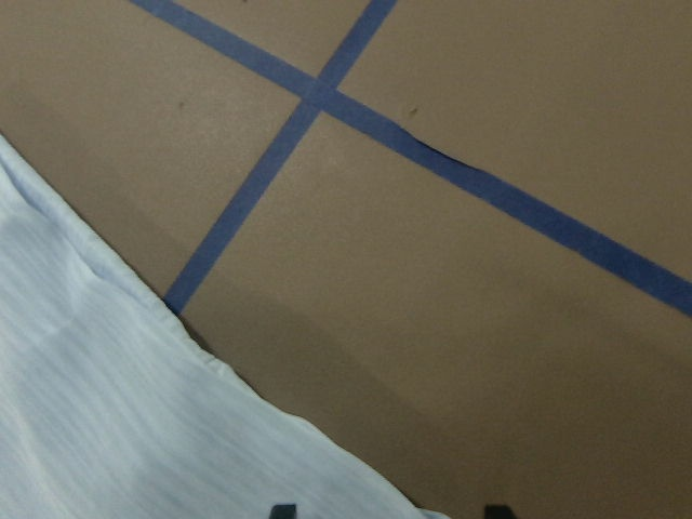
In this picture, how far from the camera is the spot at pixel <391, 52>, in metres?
Looks like 0.20 m.
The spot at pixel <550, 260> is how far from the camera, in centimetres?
The camera is 17 cm from the spot at pixel <550, 260>.
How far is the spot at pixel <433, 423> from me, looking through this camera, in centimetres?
The camera is 16 cm from the spot at pixel <433, 423>.
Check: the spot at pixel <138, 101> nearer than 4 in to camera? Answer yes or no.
no
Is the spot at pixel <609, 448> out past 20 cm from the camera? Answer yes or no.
no
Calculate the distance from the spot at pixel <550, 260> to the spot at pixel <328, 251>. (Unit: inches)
It comes to 3 in.
